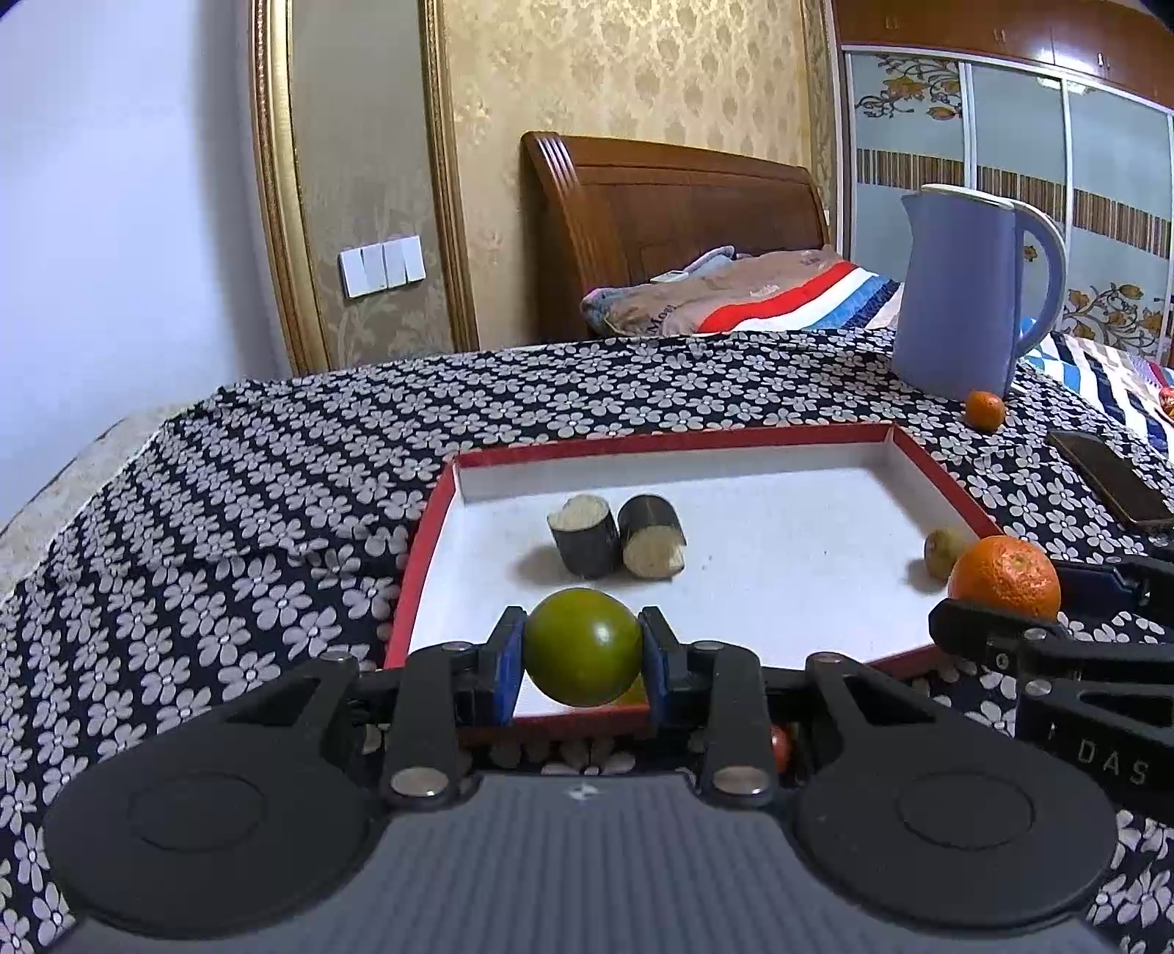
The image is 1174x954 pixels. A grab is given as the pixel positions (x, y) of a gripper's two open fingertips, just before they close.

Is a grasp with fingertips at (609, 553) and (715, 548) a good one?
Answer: No

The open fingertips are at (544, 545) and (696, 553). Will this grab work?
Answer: Yes

